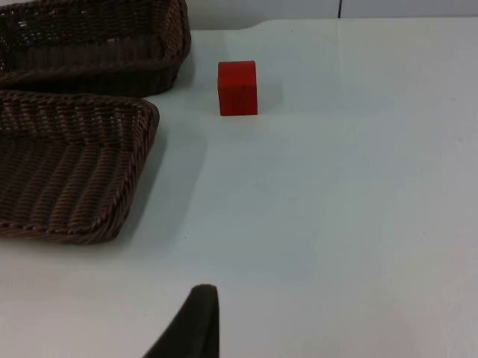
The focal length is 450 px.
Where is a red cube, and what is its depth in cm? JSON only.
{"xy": [236, 80], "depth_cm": 55.9}
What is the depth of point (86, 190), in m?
0.505
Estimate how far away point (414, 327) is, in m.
0.400
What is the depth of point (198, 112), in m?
0.602
